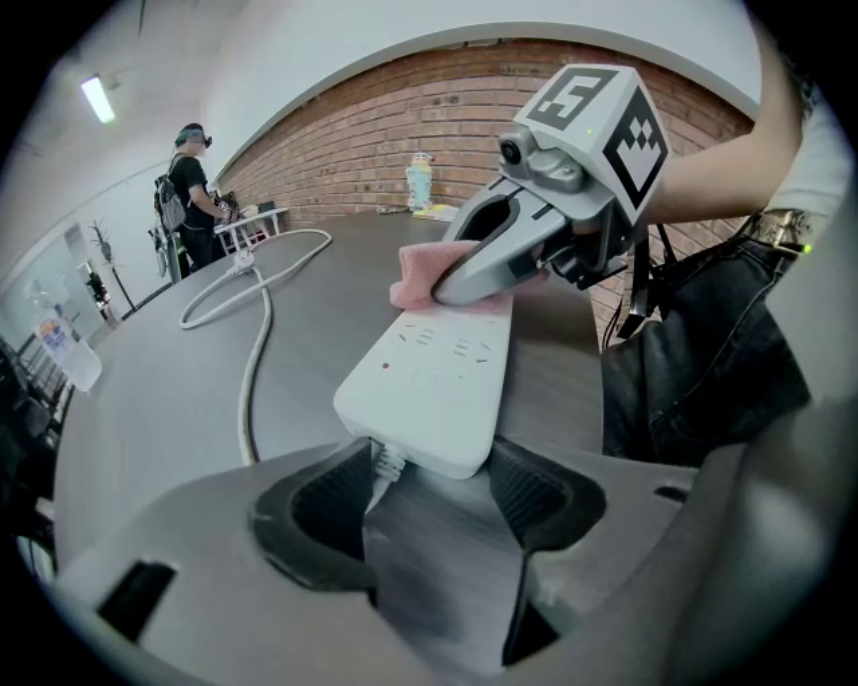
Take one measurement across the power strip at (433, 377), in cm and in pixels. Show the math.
True size ~ 8.3 cm
Opposite edges: (357, 365), (500, 389)
Apparent size = sqrt((500 - 357)**2 + (389 - 365)**2) = 145 px
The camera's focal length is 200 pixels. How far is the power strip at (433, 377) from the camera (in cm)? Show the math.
Distance = focal length * true size / apparent size = 200 * 8.3 / 145 = 11.4 cm
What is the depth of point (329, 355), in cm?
15.9
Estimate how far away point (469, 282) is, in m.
0.133
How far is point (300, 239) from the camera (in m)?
0.441
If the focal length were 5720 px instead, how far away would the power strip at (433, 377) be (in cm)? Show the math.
Distance = focal length * true size / apparent size = 5720 * 8.3 / 145 = 327.4 cm
